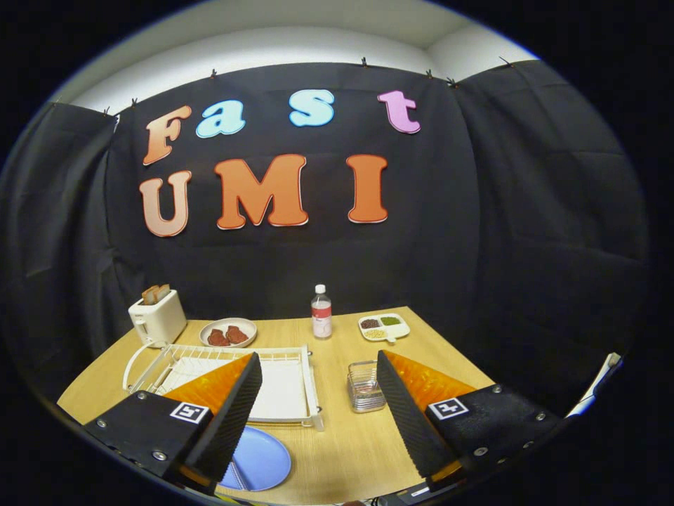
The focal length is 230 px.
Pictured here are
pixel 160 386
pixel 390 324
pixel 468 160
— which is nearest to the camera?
pixel 160 386

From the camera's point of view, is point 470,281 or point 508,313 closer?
point 508,313

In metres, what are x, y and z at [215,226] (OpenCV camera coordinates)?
(-0.451, -0.118, 0.769)

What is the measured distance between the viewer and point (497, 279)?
0.746m

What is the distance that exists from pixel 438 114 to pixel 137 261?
1535 mm

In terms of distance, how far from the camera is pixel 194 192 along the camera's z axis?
0.734m

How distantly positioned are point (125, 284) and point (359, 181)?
1.159 meters

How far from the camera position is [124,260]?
0.710 metres

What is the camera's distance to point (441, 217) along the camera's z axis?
0.844 metres

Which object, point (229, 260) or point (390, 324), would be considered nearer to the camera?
point (390, 324)

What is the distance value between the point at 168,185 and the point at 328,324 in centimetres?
86.3

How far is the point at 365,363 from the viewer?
433 mm

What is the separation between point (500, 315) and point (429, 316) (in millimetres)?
322

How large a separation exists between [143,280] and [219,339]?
565 millimetres

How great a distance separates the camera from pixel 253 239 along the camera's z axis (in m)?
0.797

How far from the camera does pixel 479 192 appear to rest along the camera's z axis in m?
0.800

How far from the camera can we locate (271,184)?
773 millimetres

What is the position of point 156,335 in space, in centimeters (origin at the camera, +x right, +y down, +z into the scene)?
(-52.3, 27.5, 47.8)

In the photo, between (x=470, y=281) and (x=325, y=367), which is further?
(x=470, y=281)

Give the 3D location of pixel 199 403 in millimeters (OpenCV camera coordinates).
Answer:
(-59, 76, 66)

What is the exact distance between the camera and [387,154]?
810 mm

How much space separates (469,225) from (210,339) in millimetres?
1047

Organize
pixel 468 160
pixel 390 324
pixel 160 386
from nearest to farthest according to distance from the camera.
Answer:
pixel 160 386 → pixel 390 324 → pixel 468 160
